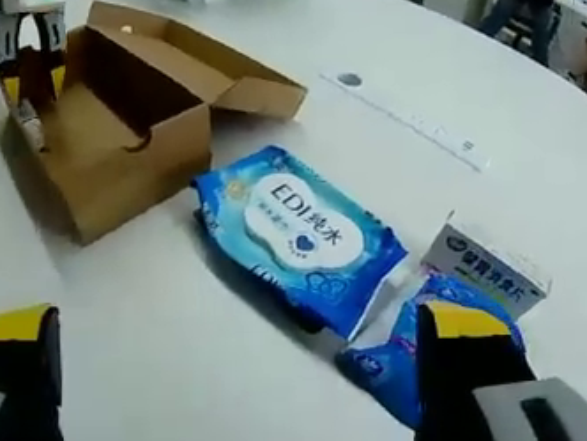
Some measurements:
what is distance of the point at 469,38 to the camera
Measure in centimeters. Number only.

78.7

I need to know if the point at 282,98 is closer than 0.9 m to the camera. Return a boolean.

True

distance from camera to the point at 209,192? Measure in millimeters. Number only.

311

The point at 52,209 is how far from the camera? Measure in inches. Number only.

12.6

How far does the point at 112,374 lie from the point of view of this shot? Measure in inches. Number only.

9.4

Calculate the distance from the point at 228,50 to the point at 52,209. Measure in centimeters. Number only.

32.3

